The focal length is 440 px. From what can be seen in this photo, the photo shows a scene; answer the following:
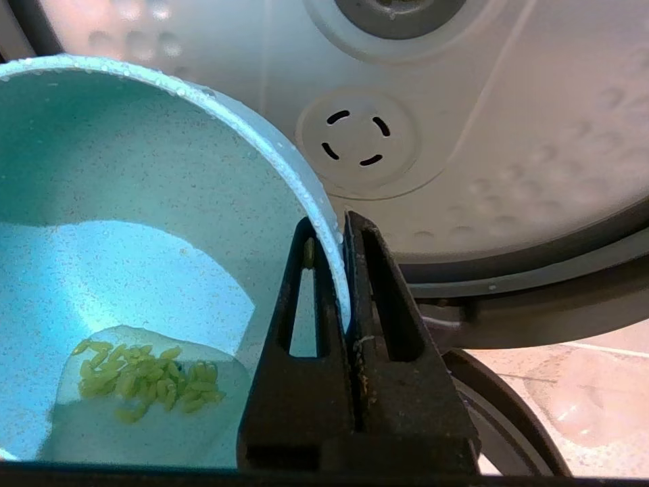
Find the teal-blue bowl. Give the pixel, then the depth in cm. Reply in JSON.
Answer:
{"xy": [84, 270], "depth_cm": 16.0}

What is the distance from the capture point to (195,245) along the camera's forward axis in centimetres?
15.7

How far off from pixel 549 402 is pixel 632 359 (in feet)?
0.290

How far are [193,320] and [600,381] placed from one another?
430 millimetres

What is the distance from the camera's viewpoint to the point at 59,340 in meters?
0.157

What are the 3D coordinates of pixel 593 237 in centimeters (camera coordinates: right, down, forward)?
(10.5, -0.2, 17.6)

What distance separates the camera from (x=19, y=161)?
131 mm

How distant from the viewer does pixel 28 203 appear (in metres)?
0.143

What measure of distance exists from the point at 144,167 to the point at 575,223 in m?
0.163

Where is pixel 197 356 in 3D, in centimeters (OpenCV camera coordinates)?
(-4.9, 4.3, 16.5)

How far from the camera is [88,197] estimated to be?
0.150 metres

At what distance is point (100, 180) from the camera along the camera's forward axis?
0.147 meters

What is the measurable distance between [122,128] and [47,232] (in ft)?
0.172

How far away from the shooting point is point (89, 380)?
0.157m

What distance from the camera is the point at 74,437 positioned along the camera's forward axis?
0.148 meters
